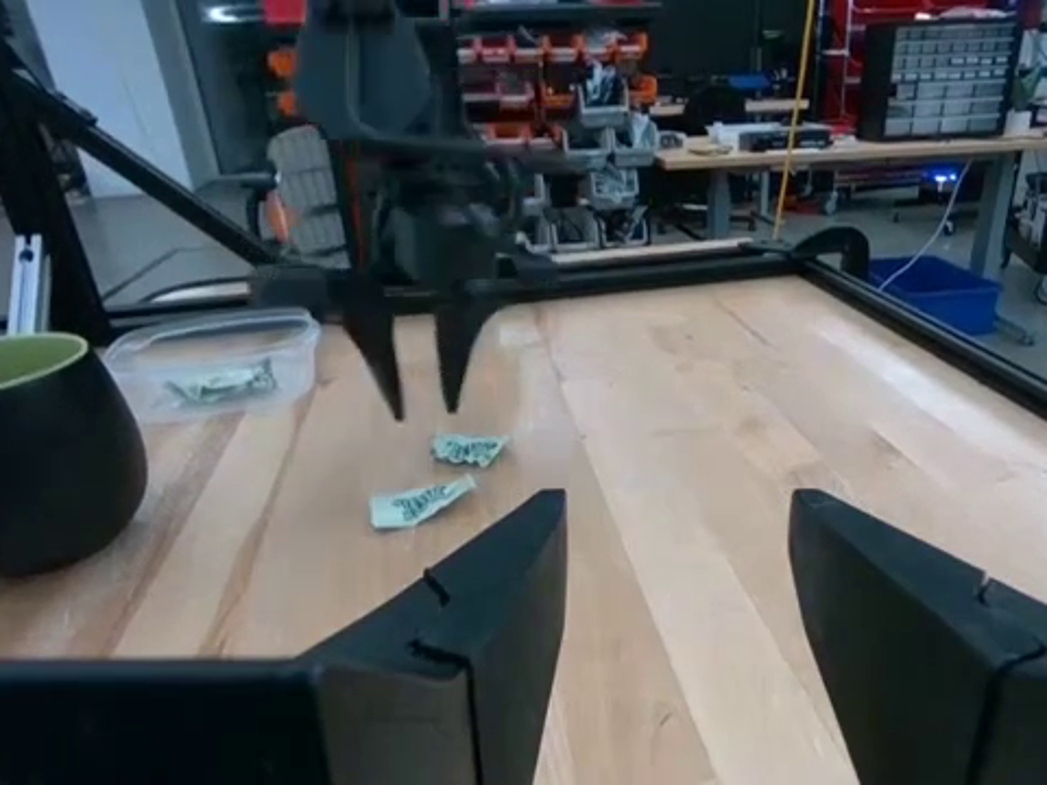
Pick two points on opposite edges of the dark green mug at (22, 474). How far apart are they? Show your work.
Real size ≈ 12.5 cm
Edge pixels: (11, 336), (31, 573)
Size in pixels = sqrt((31 - 11)^2 + (573 - 336)^2) = 238 px
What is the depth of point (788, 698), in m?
0.274
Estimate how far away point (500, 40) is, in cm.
214.8
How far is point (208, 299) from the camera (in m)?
0.719
